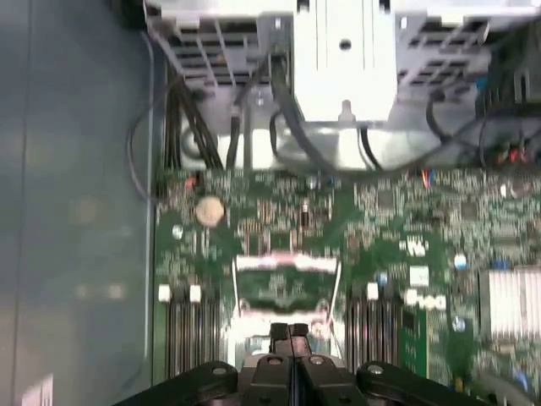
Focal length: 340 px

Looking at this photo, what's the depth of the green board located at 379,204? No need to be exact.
23 cm

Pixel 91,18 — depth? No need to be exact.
16 cm

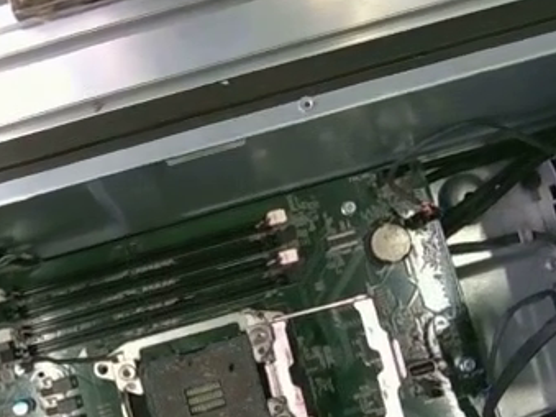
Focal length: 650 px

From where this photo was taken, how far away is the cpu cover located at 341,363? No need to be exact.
33 cm

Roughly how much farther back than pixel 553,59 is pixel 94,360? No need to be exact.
9 cm

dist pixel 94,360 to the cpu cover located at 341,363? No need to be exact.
13 cm

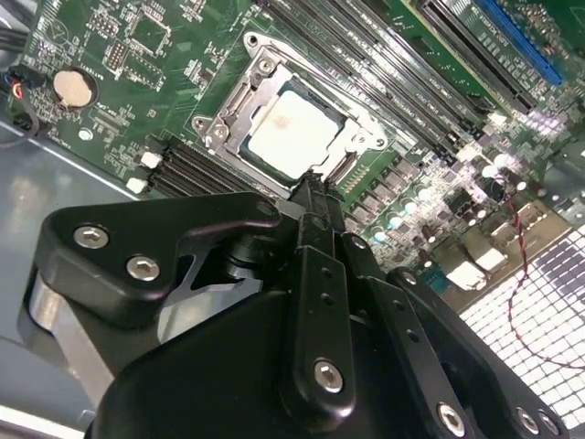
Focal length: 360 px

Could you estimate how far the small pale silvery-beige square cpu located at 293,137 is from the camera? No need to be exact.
21 cm

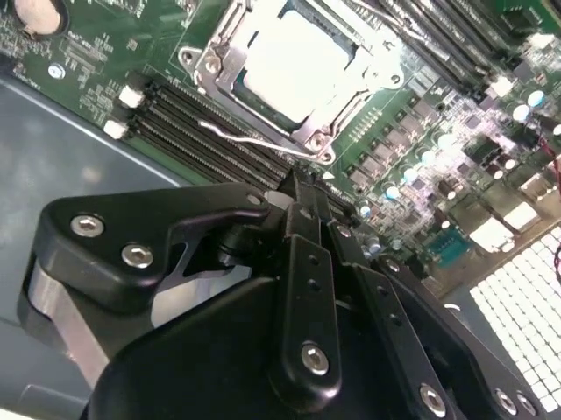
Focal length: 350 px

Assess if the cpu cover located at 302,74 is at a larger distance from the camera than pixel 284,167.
no

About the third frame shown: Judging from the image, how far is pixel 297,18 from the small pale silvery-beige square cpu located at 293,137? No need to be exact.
6 cm

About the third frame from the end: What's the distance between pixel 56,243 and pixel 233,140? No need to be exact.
16 cm

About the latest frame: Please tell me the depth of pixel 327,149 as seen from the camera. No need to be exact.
20 cm

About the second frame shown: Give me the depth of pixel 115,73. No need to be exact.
38 cm

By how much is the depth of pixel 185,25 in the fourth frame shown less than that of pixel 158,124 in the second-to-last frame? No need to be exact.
4 cm

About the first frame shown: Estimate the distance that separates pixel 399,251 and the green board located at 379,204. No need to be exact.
4 cm

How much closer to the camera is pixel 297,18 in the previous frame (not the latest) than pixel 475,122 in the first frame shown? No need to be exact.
3 cm

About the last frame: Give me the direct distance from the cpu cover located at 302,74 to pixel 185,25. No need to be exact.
6 cm

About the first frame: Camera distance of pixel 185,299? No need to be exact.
22 cm

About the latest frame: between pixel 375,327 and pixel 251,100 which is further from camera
pixel 251,100

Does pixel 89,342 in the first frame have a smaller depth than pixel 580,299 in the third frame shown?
yes

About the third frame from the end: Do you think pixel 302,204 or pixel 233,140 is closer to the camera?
pixel 233,140

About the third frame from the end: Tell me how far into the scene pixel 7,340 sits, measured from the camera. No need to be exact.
30 cm

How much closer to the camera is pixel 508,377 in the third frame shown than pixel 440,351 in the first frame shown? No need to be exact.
14 cm

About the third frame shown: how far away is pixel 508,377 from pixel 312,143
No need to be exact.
16 cm

